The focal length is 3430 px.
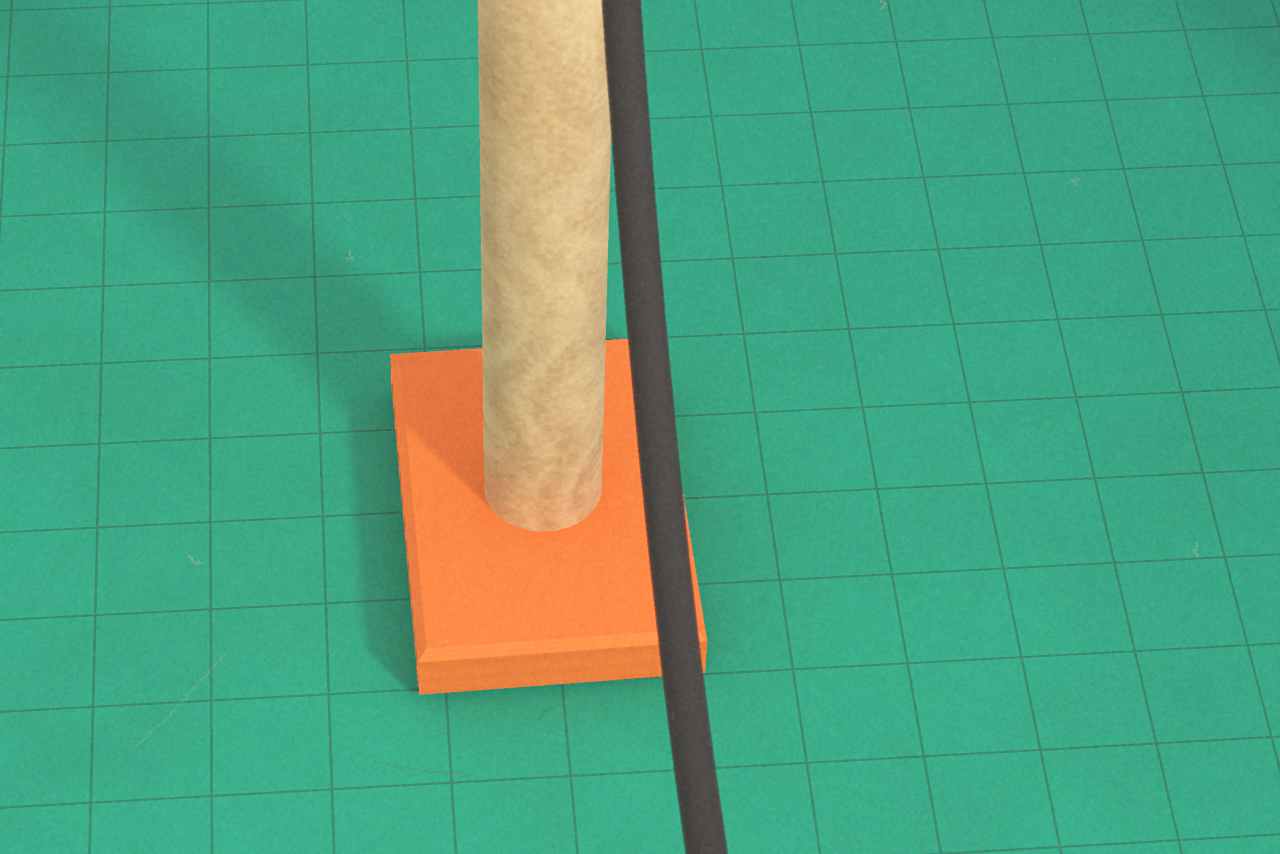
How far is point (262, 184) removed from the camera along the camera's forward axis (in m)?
0.829

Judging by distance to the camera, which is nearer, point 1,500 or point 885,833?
point 885,833

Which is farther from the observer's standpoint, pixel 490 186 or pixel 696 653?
pixel 490 186

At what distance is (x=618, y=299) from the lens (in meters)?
0.806

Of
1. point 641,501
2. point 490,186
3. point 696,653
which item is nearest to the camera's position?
point 696,653

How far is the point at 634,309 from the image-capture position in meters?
0.494

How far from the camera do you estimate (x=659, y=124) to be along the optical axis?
33.33 inches

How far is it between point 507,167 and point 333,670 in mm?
130

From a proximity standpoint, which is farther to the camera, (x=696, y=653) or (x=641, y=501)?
(x=641, y=501)

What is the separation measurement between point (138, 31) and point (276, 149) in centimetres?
5.6

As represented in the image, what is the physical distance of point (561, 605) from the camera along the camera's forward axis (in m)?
0.725

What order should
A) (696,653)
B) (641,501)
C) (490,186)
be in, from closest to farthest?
(696,653), (490,186), (641,501)

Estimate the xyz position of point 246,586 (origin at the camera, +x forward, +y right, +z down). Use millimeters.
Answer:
(745, -86, 35)

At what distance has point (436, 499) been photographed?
29.28 inches

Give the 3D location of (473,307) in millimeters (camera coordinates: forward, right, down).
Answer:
(803, -39, -28)

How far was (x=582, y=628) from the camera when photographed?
0.721m

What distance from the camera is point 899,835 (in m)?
0.706

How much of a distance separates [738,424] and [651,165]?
0.938 feet

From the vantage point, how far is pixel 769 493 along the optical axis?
76.7 cm

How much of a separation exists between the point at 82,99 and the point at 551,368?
0.202 m

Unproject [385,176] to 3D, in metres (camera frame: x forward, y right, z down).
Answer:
(0.832, -0.062, -0.061)

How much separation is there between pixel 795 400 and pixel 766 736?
0.096m

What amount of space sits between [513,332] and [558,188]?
4.3 cm
